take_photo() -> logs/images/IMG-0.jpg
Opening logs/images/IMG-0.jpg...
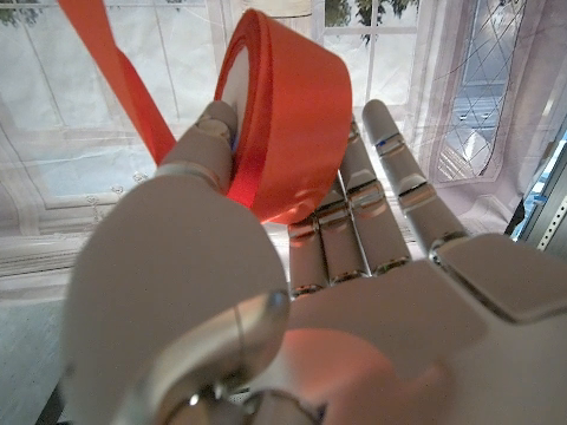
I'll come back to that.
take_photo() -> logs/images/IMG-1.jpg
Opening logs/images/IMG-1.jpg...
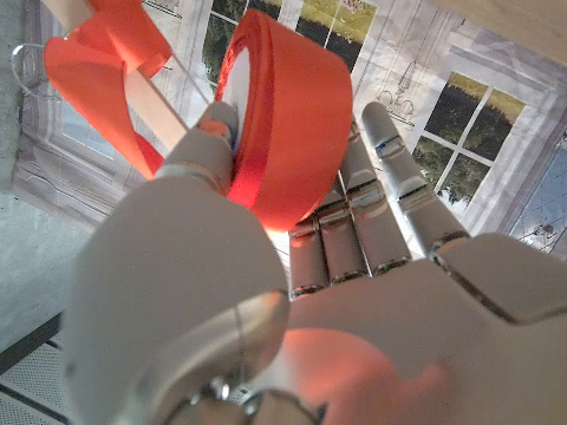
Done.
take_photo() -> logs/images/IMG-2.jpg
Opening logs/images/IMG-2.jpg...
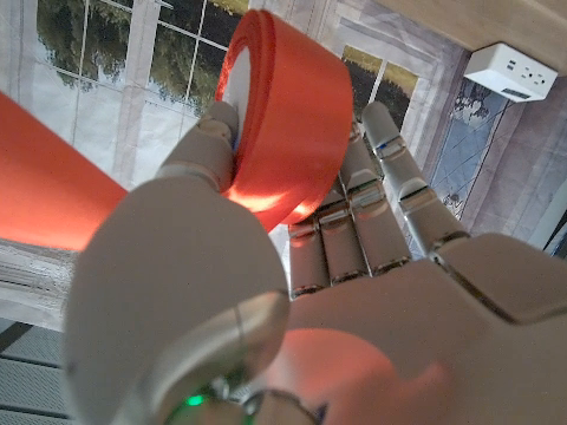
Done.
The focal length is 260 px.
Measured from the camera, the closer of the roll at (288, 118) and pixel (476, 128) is the roll at (288, 118).
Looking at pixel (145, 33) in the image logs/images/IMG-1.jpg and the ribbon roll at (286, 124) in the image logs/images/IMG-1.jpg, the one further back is pixel (145, 33) in the image logs/images/IMG-1.jpg.
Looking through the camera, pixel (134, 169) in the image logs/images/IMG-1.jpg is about 768 mm away.
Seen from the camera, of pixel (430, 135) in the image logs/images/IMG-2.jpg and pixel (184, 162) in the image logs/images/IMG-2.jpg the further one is pixel (430, 135) in the image logs/images/IMG-2.jpg.
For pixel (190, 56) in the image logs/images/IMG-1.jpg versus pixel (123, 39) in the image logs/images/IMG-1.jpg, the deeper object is pixel (190, 56) in the image logs/images/IMG-1.jpg.
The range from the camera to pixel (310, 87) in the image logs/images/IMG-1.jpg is 96 mm.
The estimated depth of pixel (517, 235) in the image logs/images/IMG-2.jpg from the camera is 595 mm.
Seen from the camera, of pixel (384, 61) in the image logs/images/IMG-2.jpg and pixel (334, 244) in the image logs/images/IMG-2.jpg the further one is pixel (384, 61) in the image logs/images/IMG-2.jpg.
